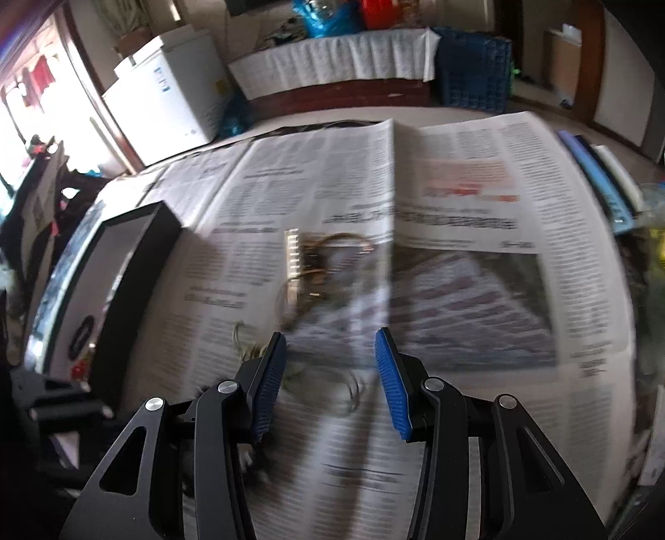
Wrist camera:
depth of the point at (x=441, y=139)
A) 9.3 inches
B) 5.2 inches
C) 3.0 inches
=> A
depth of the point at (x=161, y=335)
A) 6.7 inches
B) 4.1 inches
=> A
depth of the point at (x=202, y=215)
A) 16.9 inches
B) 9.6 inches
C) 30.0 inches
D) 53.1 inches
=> B
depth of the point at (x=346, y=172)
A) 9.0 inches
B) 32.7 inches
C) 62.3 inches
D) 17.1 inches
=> A
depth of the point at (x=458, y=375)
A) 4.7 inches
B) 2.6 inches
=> A
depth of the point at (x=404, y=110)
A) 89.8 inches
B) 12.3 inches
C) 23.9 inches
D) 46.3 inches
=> D
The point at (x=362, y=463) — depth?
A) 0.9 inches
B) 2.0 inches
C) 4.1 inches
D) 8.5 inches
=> C
